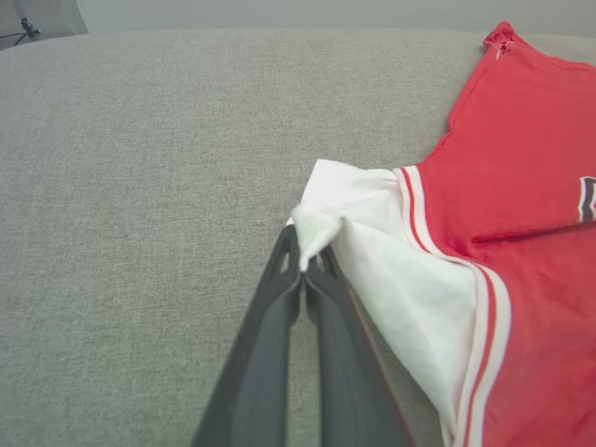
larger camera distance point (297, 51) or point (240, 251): point (297, 51)
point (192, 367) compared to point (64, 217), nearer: point (192, 367)
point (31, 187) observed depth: 7 inches
